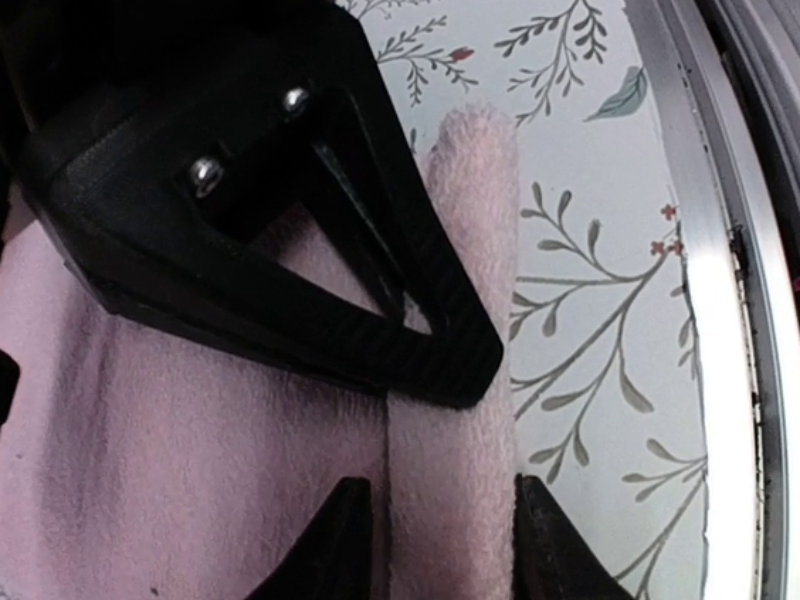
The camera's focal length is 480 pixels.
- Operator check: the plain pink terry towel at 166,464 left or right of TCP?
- Left.
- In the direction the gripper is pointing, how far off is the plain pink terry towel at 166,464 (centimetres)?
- About 0.8 centimetres.
